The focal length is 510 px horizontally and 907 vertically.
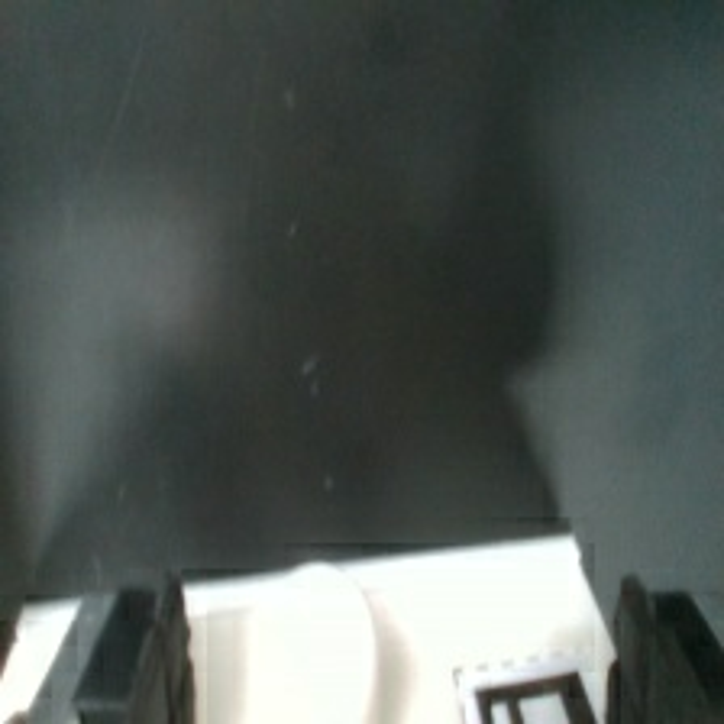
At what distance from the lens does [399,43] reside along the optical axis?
0.078 metres

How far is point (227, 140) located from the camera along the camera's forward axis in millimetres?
79

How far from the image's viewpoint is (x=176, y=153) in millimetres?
78

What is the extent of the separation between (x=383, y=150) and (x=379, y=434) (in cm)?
3.1

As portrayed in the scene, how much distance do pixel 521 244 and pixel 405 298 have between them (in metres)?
0.021

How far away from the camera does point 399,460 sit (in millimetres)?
99

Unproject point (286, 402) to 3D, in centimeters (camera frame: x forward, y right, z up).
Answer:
(9.2, -1.5, -0.5)

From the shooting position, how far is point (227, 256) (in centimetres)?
8.3

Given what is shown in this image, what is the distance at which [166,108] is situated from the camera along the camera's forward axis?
7.6cm

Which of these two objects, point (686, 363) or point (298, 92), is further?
point (686, 363)

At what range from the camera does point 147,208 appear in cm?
8.0

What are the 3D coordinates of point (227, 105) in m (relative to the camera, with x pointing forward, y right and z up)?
(0.077, -0.021, 0.021)

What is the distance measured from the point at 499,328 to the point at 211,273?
51 mm

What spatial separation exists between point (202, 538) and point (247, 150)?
4.4 cm

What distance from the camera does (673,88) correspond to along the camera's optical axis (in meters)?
0.086

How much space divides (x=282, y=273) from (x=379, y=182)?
0.018 meters

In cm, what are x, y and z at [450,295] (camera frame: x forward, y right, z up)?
(9.1, 1.5, 0.6)

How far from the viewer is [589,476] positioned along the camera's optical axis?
106 mm
